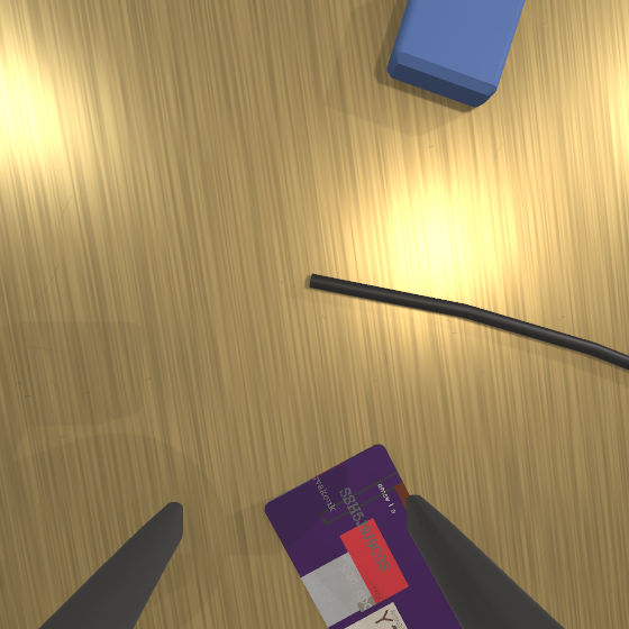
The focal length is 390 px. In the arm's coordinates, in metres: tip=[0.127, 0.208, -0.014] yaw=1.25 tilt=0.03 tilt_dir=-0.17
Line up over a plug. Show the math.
Plug: pixel (455, 46)
Going straight down, the gripper lands at: (295, 458)
Offset right in the picture ≈ 0.057 m
Offset up in the picture ≈ 0.151 m
Picture right, in the arm's axes = (cos(yaw), sin(yaw)) = (cos(1.25), sin(1.25)) = (0.315, 0.949)
Picture up, in the arm's axes = (-sin(yaw), cos(yaw)) = (-0.949, 0.315)
Move = offset right × picture right + offset up × picture up = 0.057 × (0.315, 0.949) + 0.151 × (-0.949, 0.315) = (-0.125, 0.102) m
New position = tip + move = (0.127, 0.208) + (-0.125, 0.102) = (0.002, 0.310) m
Distance to move = √((-0.125)² + 0.102²) = 0.161 m
Lined up to begin with (within 0.02 m)? 0.161 ≥ 0.02, so no
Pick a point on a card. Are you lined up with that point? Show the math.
Card: pixel (359, 547)
Going straight down, the gripper lands at: (295, 458)
Offset right in the picture ≈ 0.026 m
Offset up in the picture ≈ -0.038 m
Picture right, in the arm's axes = (cos(yaw), sin(yaw)) = (cos(1.25), sin(1.25)) = (0.315, 0.949)
Picture up, in the arm's axes = (-sin(yaw), cos(yaw)) = (-0.949, 0.315)
Move = offset right × picture right + offset up × picture up = 0.026 × (0.315, 0.949) + (-0.038) × (-0.949, 0.315) = (0.044, 0.013) m
New position = tip + move = (0.127, 0.208) + (0.044, 0.013) = (0.171, 0.221) m
Distance to move = √(0.044² + 0.013²) = 0.046 m
Lined up (within 0.02 m)? 0.046 ≥ 0.02, so no
